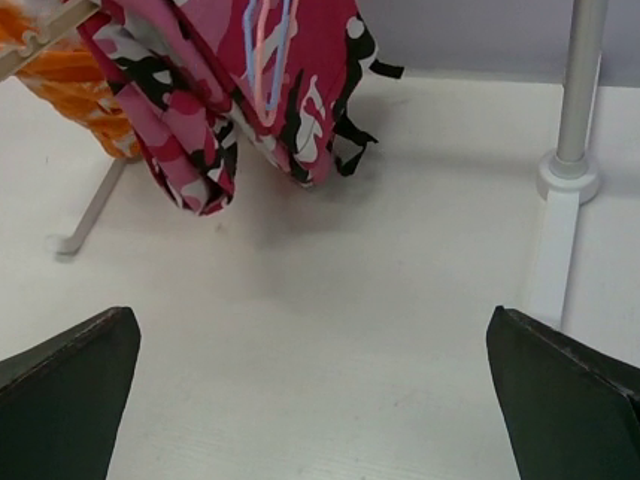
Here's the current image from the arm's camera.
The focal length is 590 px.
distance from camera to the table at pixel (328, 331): 0.55 m
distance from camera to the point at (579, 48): 0.45 m
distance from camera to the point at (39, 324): 0.62 m
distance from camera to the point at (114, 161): 0.72 m
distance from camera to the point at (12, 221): 0.71 m
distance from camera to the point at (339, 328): 0.55 m
